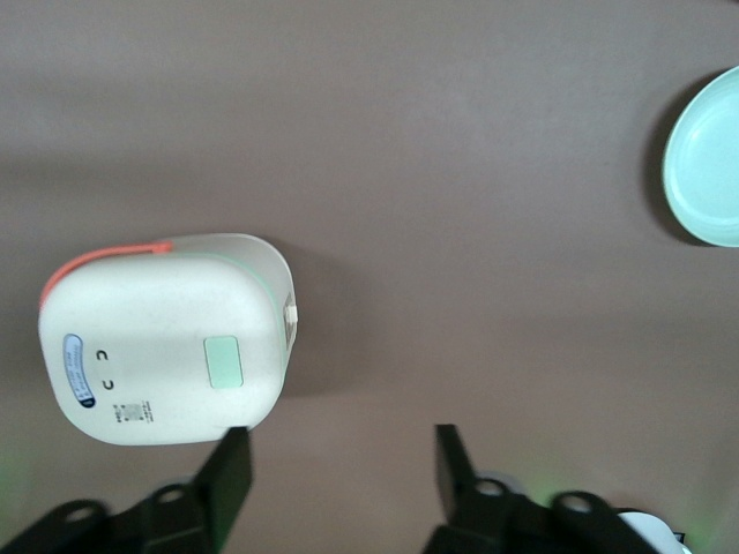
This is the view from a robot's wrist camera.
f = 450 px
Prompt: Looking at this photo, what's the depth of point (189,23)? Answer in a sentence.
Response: Point (189,23) is at a depth of 45.1 centimetres.

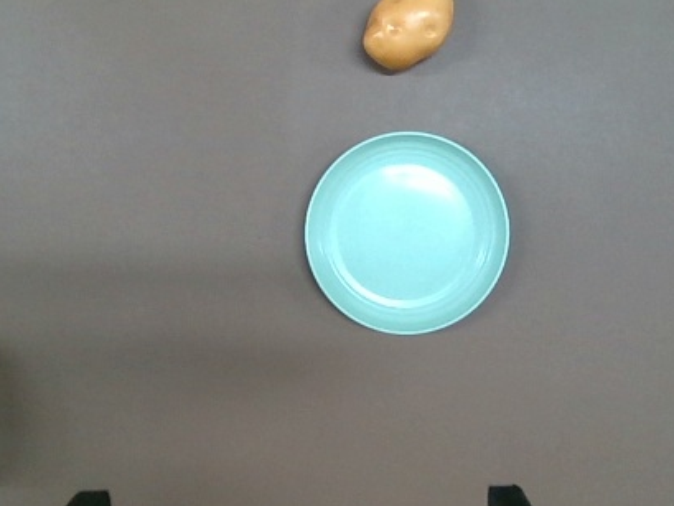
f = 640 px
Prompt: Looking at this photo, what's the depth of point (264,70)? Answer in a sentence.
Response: Point (264,70) is at a depth of 63.3 centimetres.

